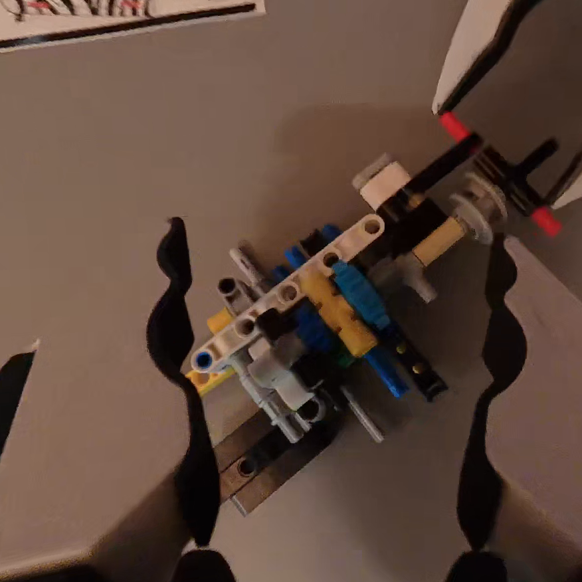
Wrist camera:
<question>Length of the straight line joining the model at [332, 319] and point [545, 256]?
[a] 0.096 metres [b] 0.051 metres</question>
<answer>a</answer>
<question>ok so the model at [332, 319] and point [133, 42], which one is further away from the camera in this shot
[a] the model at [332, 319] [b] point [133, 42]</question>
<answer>b</answer>
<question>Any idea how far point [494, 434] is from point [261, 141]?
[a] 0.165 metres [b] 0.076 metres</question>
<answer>a</answer>
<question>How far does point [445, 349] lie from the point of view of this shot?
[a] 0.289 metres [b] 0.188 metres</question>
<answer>b</answer>
